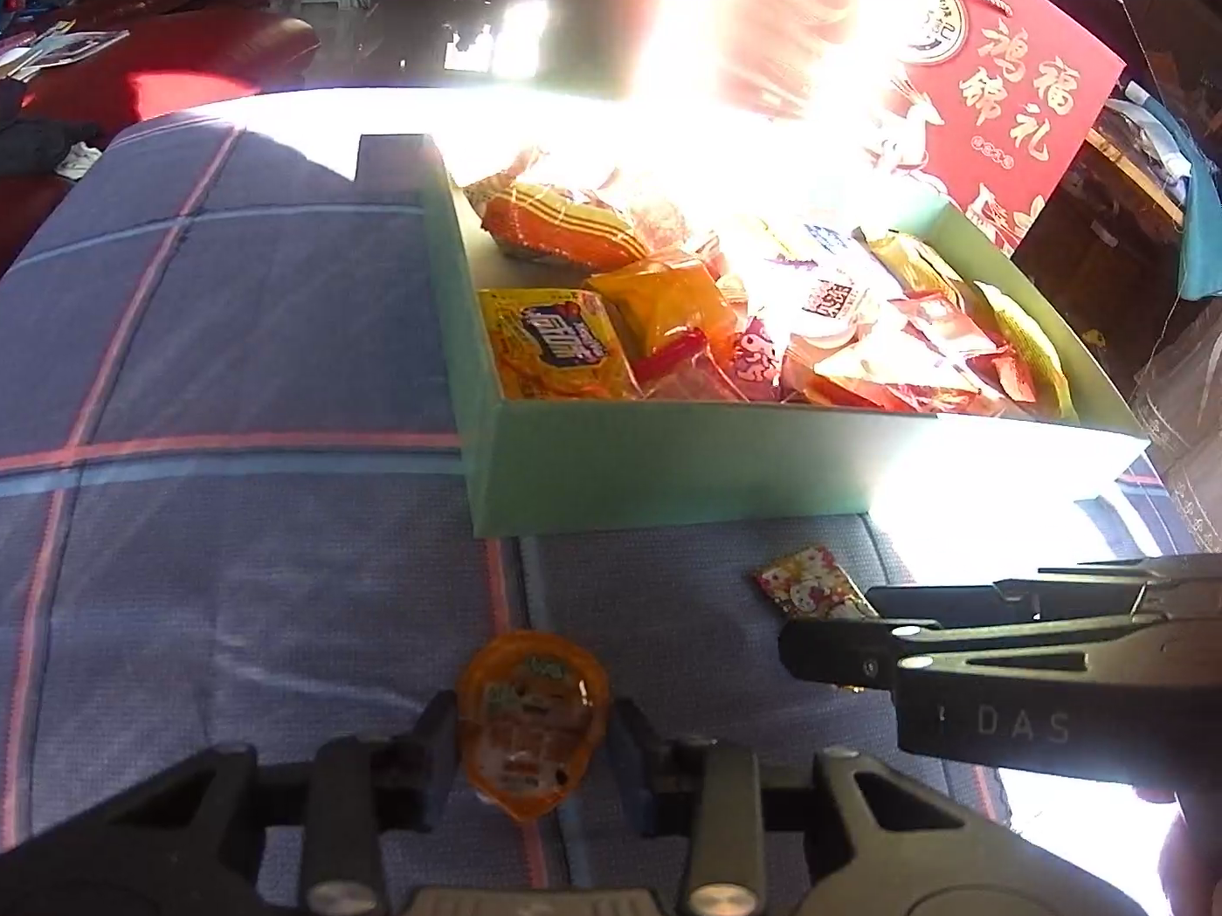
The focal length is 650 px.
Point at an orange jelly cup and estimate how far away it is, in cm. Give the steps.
Location: (528, 719)
Endpoints: (481, 797), (570, 642)
Size in pixels = √((570 - 481)² + (797 - 642)²) = 179 px
Real size ≈ 4.2 cm
Depth = focal length × real size / size in pixels = 650 × 4.2 / 179 = 15.3 cm
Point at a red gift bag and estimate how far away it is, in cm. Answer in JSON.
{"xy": [1004, 108], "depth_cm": 28.0}
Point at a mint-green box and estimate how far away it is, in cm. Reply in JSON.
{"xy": [699, 466], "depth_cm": 18.9}
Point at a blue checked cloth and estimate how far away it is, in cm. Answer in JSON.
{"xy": [218, 536], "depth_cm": 18.8}
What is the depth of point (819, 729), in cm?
18.6
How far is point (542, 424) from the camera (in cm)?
16.2
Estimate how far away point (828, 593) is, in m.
0.207
